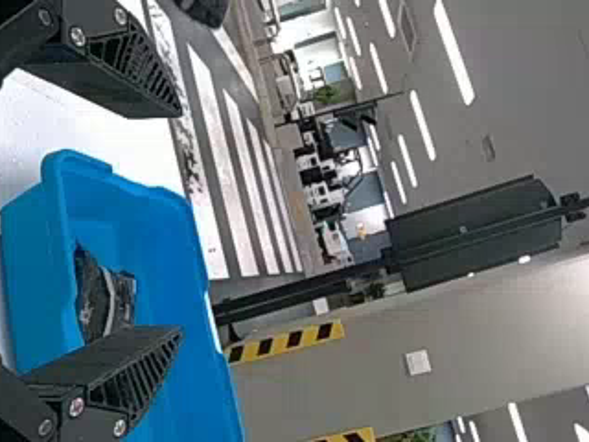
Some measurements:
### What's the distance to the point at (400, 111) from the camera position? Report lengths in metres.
Estimated at 7.46m.

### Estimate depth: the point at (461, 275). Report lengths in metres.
Roughly 1.73m from the viewpoint.

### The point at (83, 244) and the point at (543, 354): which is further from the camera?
The point at (543, 354) is further away.

